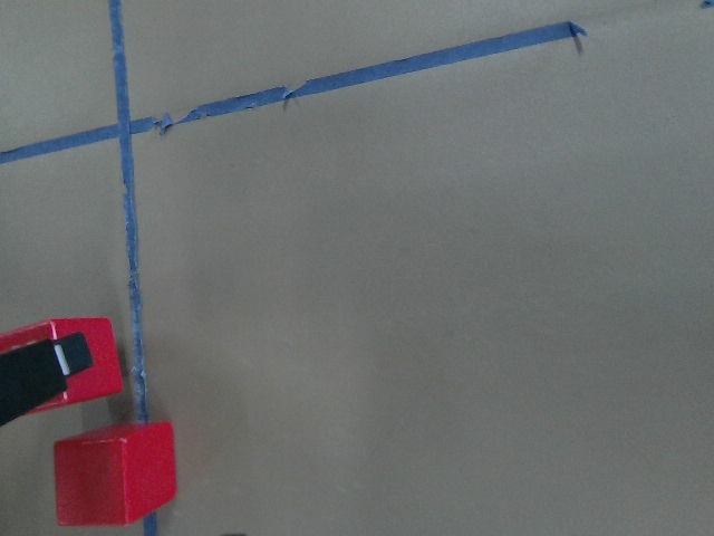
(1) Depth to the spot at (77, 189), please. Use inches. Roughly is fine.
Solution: 15 in.
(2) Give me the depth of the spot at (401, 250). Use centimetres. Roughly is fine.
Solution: 32 cm.
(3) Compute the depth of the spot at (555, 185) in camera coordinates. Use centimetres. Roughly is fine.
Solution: 31 cm.
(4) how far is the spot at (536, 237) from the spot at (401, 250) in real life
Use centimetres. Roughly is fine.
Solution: 8 cm.
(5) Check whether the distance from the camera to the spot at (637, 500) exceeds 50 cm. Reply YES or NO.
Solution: NO.
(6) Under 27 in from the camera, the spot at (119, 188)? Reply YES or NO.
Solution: YES.
